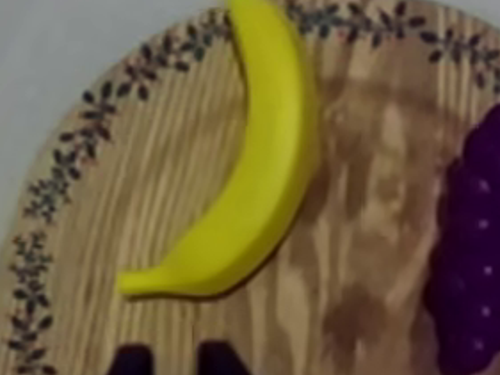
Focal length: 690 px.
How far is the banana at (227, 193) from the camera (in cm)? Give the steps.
True size ≈ 13.6 cm
Opposite edges: (189, 296), (291, 27)
Size in the image = sqrt((291 - 189)^2 + (296 - 27)^2) = 288 px
Depth = focal length * true size / size in the image = 690 * 13.6 / 288 = 32.6 cm
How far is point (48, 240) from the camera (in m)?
0.345
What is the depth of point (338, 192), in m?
0.324
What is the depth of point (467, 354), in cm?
26.7
